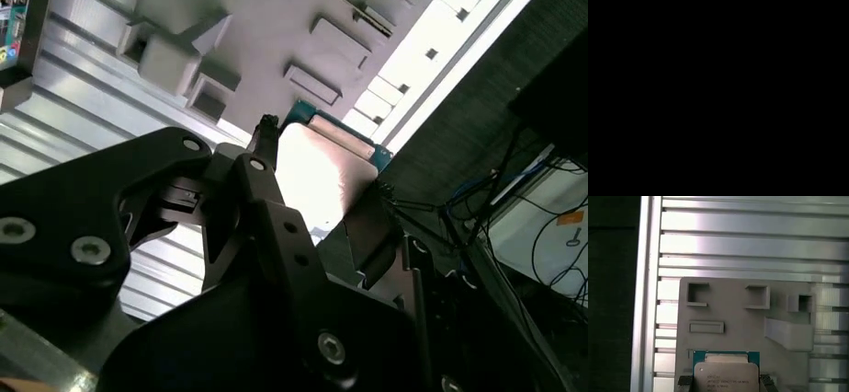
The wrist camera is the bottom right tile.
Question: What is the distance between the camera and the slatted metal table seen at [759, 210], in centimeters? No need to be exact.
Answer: 40 centimeters

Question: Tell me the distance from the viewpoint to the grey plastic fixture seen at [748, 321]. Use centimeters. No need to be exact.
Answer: 38 centimeters

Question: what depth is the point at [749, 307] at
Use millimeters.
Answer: 347 millimeters

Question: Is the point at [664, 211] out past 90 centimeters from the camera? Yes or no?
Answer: no

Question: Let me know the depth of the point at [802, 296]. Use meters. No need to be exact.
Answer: 0.35 meters

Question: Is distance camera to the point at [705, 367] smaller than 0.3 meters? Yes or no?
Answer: yes

